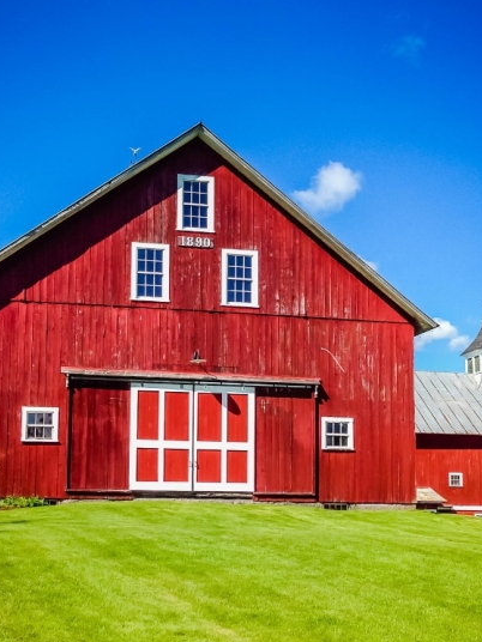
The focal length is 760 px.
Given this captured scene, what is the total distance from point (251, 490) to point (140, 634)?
42.0ft

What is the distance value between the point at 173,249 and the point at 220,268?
1416 mm

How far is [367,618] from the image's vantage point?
336 inches

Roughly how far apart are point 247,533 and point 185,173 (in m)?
11.4

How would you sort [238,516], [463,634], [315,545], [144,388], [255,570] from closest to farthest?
[463,634] → [255,570] → [315,545] → [238,516] → [144,388]

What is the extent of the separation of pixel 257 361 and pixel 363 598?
12106mm

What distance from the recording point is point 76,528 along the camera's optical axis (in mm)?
14446

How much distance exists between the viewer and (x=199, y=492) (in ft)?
66.0

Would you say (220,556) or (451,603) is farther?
(220,556)

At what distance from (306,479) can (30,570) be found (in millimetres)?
11464

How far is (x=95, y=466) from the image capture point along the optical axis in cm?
1978

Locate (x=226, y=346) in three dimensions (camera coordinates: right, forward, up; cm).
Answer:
(-42, 2110, -72)

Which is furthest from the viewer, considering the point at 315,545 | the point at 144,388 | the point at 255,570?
the point at 144,388

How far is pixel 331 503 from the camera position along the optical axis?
20.9 m

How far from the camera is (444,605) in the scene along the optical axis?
9.22m

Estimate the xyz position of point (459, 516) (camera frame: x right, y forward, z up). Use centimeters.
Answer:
(598, 2034, -535)

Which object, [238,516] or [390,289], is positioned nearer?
[238,516]

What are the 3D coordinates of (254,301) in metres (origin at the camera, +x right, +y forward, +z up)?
(0.39, 21.52, 0.55)

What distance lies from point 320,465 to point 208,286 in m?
5.93

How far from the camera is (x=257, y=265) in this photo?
856 inches

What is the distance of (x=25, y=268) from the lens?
20.4m

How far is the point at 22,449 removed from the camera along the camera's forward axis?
19543 millimetres

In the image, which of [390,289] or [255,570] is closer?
[255,570]
